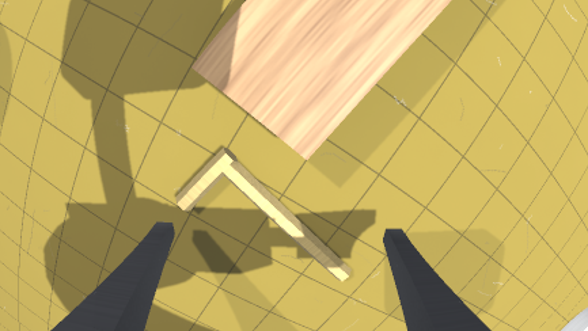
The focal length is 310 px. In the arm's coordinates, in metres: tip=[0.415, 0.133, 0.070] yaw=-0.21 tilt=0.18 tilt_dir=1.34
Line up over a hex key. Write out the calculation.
Hex key: at (262, 201)
Spot straight below the gripper: (279, 223)
Gap right in the image ≈ -0.007 m
Gap up in the image ≈ 0.009 m
Image right, in the arm's axes = (cos(yaw), sin(yaw)) = (cos(-0.21), sin(-0.21)) = (0.978, -0.208)
Image up, in the arm's axes = (-sin(yaw), cos(yaw)) = (0.208, 0.978)
Move = gap right · image right + gap up · image up = -0.007 · (0.978, -0.208) + 0.009 · (0.208, 0.978) = (-0.005, 0.010) m
New position = tip + move = (0.415, 0.133) + (-0.005, 0.010) = (0.410, 0.143) m
Length of the move = √((-0.005)² + 0.010²) = 0.011 m
Lined up before moving (within 0.02 m)? 0.011 < 0.02, so yes
